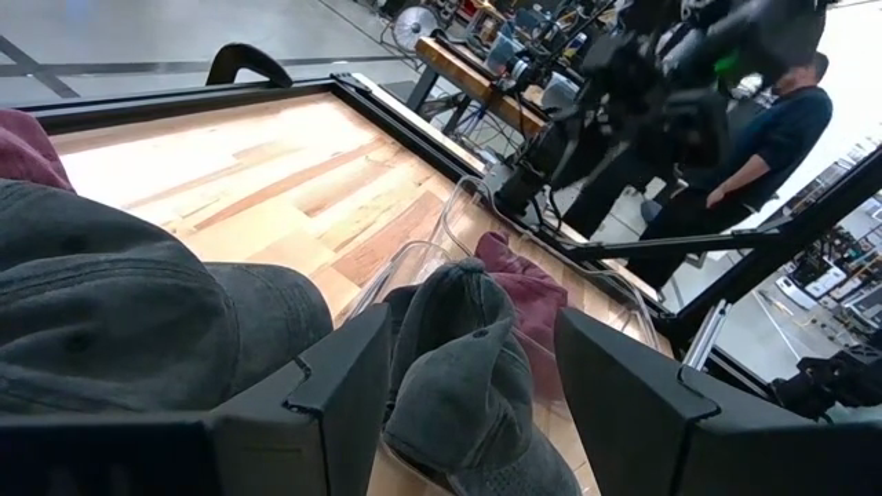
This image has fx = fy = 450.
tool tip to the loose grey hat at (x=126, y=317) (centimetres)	22.6
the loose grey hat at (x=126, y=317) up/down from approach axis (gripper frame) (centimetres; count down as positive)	6.1
